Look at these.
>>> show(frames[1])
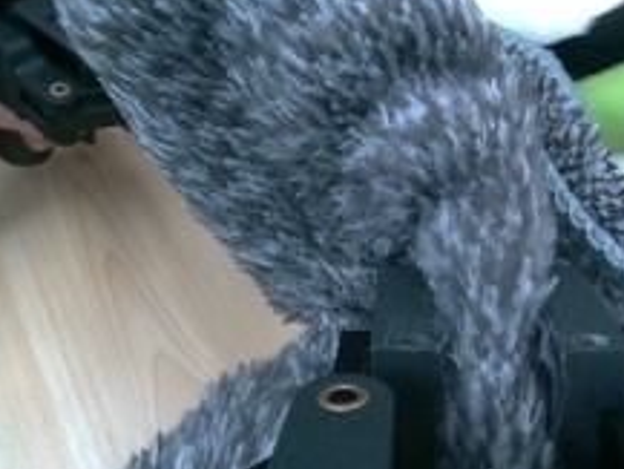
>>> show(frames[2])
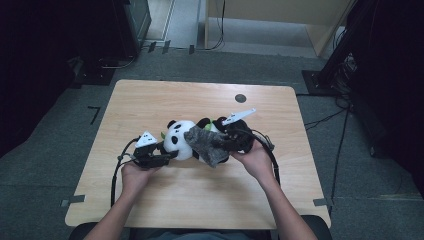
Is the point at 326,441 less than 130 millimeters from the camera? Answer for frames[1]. Yes
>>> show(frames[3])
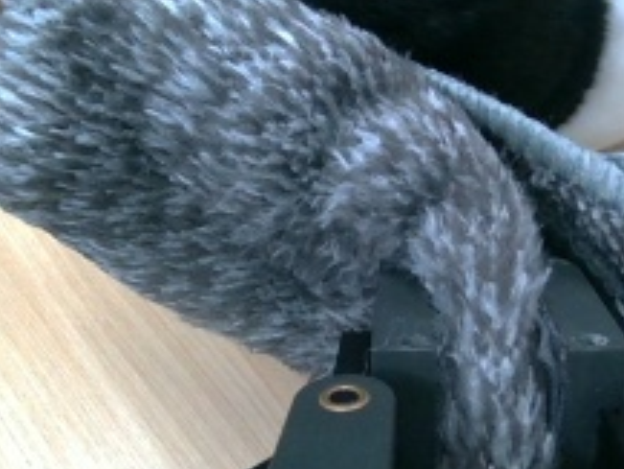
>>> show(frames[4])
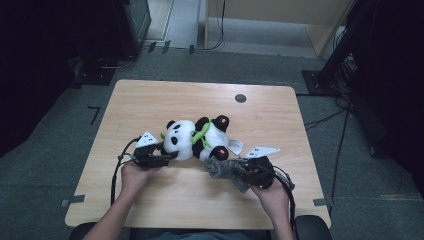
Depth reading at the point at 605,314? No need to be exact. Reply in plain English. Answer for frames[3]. The point at 605,314 has a depth from the camera of 76 millimeters.
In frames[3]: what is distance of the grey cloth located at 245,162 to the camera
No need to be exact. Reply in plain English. Looking through the camera, the grey cloth located at 245,162 is about 97 millimeters away.
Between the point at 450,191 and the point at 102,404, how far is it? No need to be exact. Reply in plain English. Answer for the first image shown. The point at 102,404 and the point at 450,191 are 217 millimeters apart.
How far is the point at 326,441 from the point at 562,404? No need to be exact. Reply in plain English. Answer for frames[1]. distance from the point at 326,441 to the point at 562,404 is roughly 29 millimeters
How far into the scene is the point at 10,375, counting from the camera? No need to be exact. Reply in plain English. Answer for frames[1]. The point at 10,375 appears at a camera distance of 287 millimeters.
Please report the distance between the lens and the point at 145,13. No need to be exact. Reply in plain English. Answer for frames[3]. The point at 145,13 has a depth from the camera of 99 millimeters.
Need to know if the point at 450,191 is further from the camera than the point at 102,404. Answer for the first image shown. No
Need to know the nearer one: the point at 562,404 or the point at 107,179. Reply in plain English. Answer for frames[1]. Between the point at 562,404 and the point at 107,179, the one that comes first in depth is the point at 562,404.
